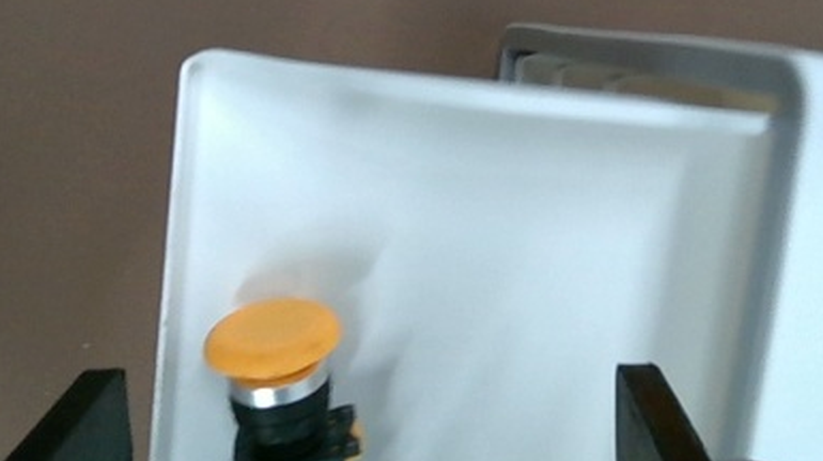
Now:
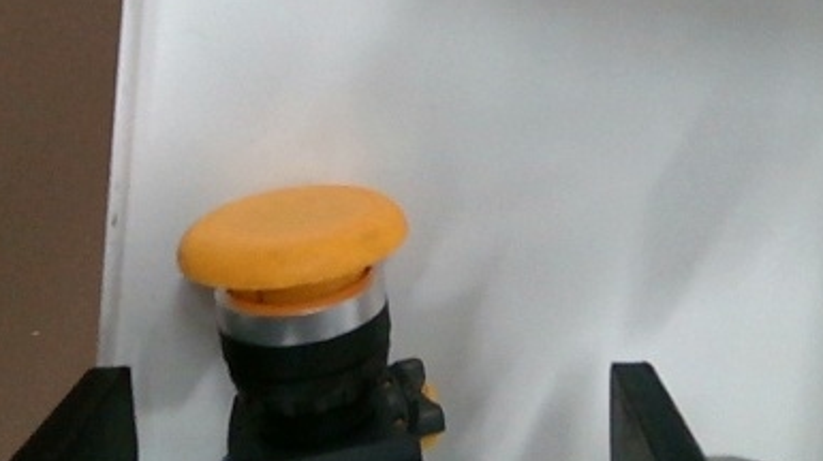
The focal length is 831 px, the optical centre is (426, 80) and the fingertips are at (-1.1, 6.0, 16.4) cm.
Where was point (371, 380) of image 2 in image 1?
[317, 424]
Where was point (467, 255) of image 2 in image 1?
[387, 339]
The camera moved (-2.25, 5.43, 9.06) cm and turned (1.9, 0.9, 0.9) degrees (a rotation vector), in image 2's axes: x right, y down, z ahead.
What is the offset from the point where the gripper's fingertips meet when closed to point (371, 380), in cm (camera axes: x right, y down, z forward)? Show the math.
In image 1: (317, 424)
Lens distortion: small
With the camera's turn undone = (317, 424) rotated by (-1.9, -0.9, -0.9) degrees = (308, 459)
Disparity in y = 459 − 380 = 79 px
Pixels from centre = 459 − 80 = 379 px
Depth = (focal length × move down − pixels from centre × move ahead) ÷ disparity = (831 × 5.43 − 379 × 9.06) ÷ 79 = (4512.33 − 3433.74) ÷ 79 = 1078.59 ÷ 79 = 13.7 cm
Right of the camera = (x − centre x) × depth ÷ focal length = (371 − 426) × 13.7 ÷ 831 = -0.9 cm
Down from the camera = (y − centre y) × depth ÷ focal length = (380 − 80) × 13.7 ÷ 831 = 4.9 cm
From the fingertips = (right, down, depth) − fingertips = (-0.9, 4.9, 13.7) − (-1.1, 6.0, 16.4) = (0.2, -1.1, -2.7) cm
Between the fingers? maybe
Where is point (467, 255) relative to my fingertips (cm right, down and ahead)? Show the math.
In image 1: (387, 339)
Lens distortion: small
With the camera's turn undone = (387, 339) rotated by (-1.9, -0.9, -0.9) degrees = (378, 370)
Disparity in y = 370 − 255 = 115 px
Pixels from centre = 370 − 80 = 290 px
Depth = (focal length × move down − pixels from centre × move ahead) ÷ disparity = (831 × 5.43 − 290 × 9.06) ÷ 115 = (4512.33 − 2627.4) ÷ 115 = 1884.93 ÷ 115 = 16.4 cm
Right of the camera = (x − centre x) × depth ÷ focal length = (467 − 426) × 16.4 ÷ 831 = 0.8 cm
Down from the camera = (y − centre y) × depth ÷ focal length = (255 − 80) × 16.4 ÷ 831 = 3.5 cm
From the fingertips = (right, down, depth) − fingertips = (0.8, 3.5, 16.4) − (-1.1, 6.0, 16.4) = (1.9, -2.5, 0.0) cm
Between the fingers? no
